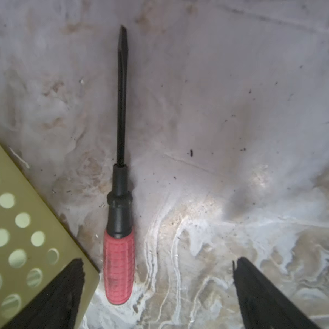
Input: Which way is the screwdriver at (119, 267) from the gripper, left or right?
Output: With the gripper as reference, the screwdriver at (119, 267) sits to the left.
